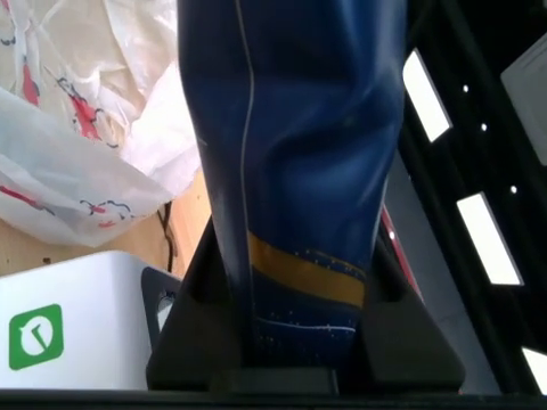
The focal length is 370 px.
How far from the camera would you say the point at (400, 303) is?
I'd estimate 8.0 cm.
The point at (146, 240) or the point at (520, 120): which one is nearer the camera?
Pretty sure it's the point at (146, 240).
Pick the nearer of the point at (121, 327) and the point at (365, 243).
The point at (365, 243).
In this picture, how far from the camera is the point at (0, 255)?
Approximately 15.0 cm.
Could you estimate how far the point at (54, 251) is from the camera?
18.6 cm, roughly.
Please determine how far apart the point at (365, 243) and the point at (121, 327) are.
I get 9.9 cm.
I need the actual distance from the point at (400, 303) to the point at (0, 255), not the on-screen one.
~15.8 cm
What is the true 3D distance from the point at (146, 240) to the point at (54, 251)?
About 18.9 cm, straight-line.
